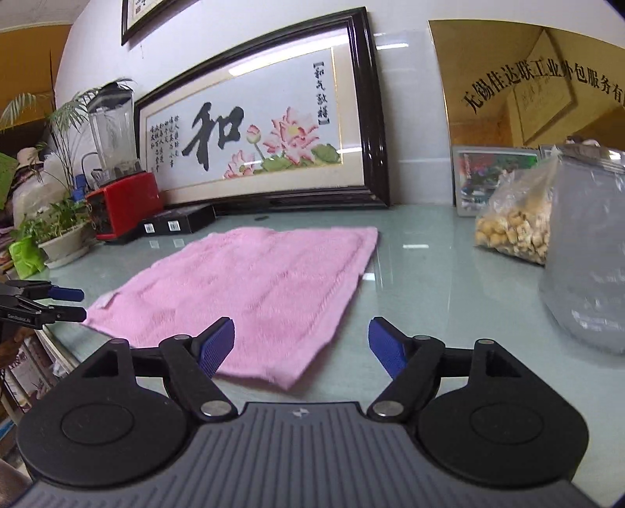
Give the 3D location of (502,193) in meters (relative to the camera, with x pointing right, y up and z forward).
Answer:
(0.256, 0.081, 0.305)

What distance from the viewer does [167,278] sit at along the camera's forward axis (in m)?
0.384

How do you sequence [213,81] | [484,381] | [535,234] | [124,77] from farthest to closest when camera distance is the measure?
[124,77]
[213,81]
[535,234]
[484,381]

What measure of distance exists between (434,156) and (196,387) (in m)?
0.628

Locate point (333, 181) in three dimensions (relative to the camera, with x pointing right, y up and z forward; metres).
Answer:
(0.065, 0.161, 0.609)

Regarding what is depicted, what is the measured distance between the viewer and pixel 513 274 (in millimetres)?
264

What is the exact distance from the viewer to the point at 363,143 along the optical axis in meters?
0.552

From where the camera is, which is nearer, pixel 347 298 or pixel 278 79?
pixel 347 298

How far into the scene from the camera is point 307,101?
59.6 cm

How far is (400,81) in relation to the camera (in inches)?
20.56

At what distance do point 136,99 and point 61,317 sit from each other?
0.973 metres

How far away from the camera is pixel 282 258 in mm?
389

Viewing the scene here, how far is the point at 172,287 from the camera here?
0.355m

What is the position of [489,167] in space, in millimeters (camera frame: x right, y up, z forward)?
(348, 166, 448)

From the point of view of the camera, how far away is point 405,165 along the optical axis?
1.933ft

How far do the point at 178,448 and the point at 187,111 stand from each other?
36.43 inches

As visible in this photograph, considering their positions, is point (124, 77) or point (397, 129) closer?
point (397, 129)

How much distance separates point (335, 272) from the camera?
0.328 m

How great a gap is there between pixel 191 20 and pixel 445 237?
0.968 m

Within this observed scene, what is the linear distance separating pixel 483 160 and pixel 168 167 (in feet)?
2.874

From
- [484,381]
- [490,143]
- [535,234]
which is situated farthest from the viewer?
[490,143]

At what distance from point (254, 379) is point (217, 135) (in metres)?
0.704

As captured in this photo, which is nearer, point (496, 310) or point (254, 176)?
point (496, 310)
